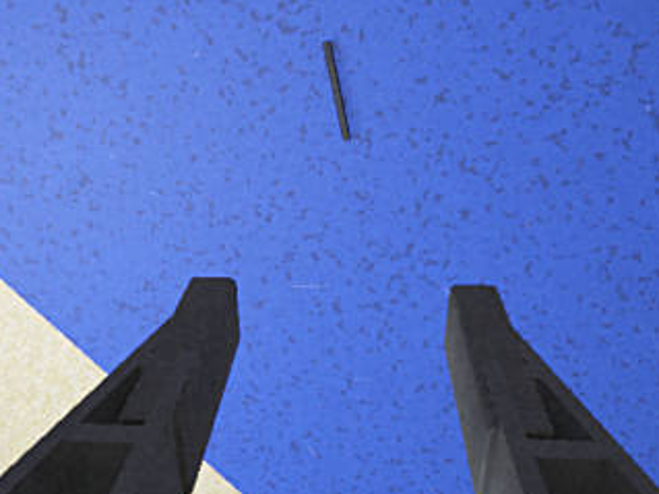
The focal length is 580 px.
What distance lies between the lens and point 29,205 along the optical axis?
14.83 inches

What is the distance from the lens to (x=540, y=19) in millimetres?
303

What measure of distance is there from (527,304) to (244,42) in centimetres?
24.4

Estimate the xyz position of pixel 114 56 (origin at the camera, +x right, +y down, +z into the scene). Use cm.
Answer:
(-12.3, -11.0, 32.9)

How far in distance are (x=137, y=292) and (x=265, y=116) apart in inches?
6.13

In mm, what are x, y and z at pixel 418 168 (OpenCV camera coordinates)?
(54, -48, 346)

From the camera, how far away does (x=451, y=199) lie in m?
0.354

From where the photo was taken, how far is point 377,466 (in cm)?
45.8

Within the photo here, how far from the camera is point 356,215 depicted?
1.192ft

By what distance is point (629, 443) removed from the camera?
0.430 m

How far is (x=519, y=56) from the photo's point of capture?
312 mm

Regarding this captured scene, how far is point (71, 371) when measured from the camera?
129.5 cm

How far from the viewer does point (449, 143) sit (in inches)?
13.30

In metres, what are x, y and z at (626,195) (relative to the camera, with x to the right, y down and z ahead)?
(0.180, -0.032, 0.344)
